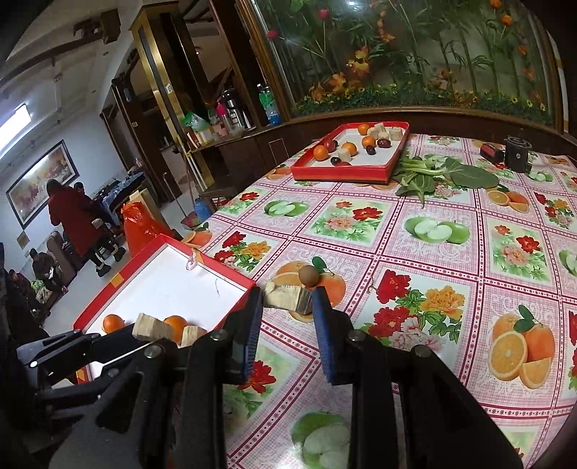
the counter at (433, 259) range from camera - 19.7 centimetres.
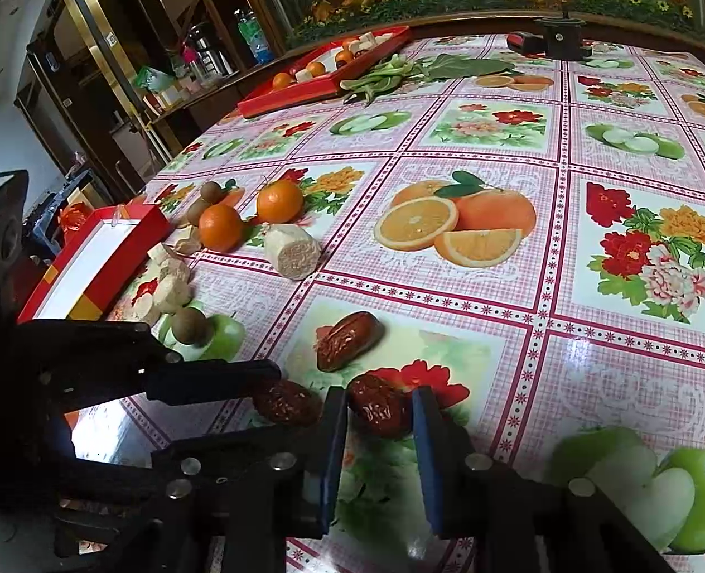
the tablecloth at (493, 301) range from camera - 14.1 centimetres.
